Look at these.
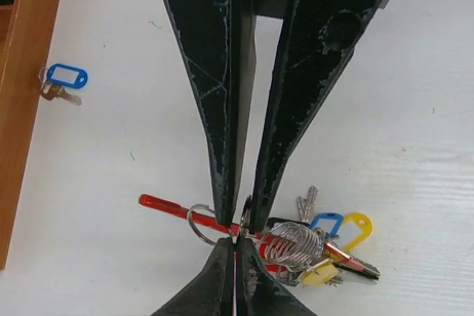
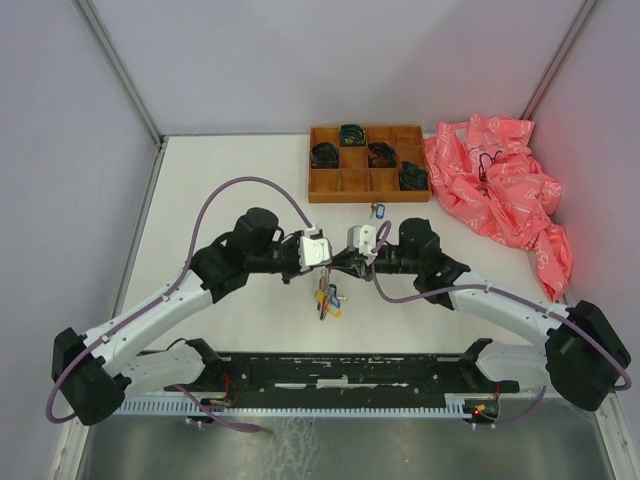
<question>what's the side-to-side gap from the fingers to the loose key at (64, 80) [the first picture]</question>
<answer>17.8 centimetres left.</answer>
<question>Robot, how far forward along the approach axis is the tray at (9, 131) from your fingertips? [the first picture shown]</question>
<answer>21.2 centimetres.</answer>
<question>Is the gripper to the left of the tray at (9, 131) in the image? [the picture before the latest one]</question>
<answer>No.</answer>
